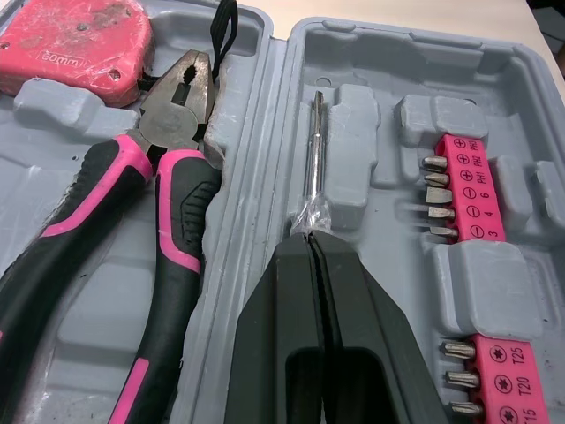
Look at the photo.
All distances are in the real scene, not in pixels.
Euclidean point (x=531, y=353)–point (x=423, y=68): 0.129 m
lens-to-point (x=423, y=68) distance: 0.165 m
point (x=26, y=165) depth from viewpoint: 0.126 m
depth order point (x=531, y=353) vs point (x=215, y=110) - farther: point (x=215, y=110)
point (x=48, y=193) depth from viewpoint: 0.119 m
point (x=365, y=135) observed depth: 0.136 m
